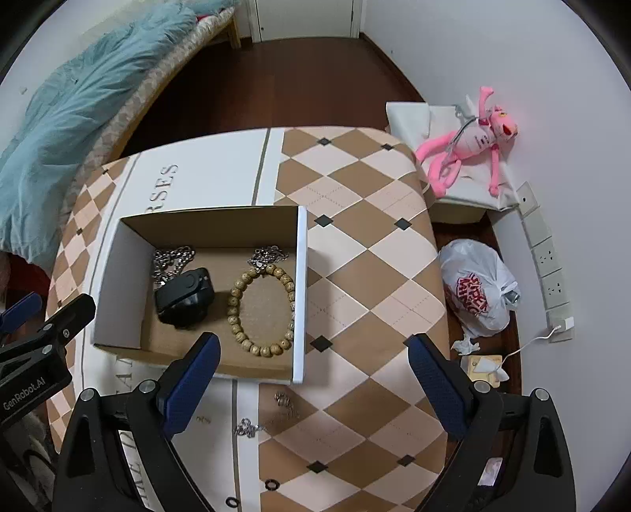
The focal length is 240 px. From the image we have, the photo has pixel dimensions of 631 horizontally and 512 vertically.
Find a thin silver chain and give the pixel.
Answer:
[249, 427]

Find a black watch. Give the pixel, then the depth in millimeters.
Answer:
(184,297), 167 millimeters

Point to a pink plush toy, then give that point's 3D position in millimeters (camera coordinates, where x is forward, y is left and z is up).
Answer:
(473, 138), at (520, -467, 378)

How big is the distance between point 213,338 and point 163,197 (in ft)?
0.827

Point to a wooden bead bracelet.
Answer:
[260,309]

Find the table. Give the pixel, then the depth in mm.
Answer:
(355, 236), 240 mm

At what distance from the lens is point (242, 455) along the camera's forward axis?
0.554ft

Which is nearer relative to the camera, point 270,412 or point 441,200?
point 270,412

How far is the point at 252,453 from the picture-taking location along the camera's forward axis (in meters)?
0.170

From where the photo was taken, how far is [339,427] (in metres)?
0.180

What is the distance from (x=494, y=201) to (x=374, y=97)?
861mm

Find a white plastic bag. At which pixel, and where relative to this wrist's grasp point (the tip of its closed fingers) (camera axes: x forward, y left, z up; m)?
(477, 292), offset (0.351, -0.388, -0.021)

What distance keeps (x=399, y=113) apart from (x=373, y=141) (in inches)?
21.91

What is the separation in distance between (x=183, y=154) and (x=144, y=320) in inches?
9.20

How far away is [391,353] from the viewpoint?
0.201 meters

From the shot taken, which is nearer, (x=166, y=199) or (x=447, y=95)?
(x=166, y=199)

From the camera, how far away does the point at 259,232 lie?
0.207 m

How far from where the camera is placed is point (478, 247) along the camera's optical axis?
0.587m

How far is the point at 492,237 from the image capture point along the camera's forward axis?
0.655 meters

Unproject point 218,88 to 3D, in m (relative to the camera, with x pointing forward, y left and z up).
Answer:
(1.082, 0.573, 1.081)

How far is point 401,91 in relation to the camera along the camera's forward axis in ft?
3.481

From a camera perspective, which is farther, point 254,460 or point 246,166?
point 246,166

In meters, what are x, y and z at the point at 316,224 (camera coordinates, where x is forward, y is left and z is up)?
(0.245, -0.003, 0.044)
